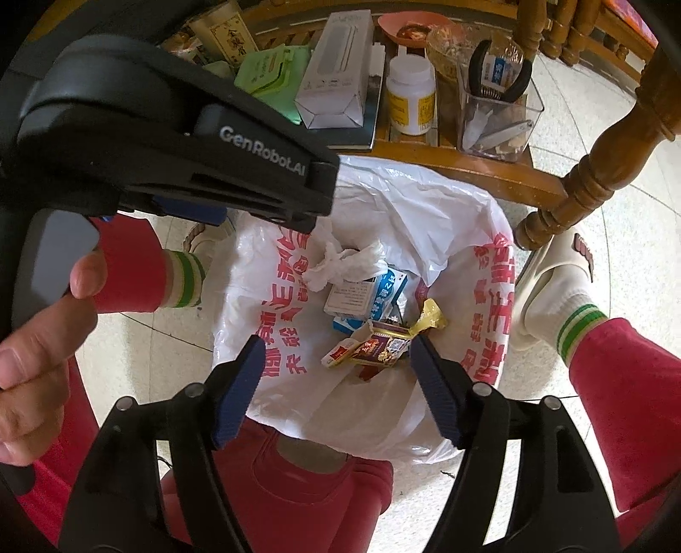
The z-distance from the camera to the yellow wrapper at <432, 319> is 294 millimeters.
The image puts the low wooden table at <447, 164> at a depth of 241 millimeters.
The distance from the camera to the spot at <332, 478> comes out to 267 millimeters.
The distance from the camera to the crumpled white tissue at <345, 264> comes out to 335 millimeters.
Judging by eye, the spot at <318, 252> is 328 millimeters from the camera.
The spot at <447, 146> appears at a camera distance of 245 millimeters.
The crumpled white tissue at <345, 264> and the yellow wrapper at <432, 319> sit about 129 millimeters from each other.
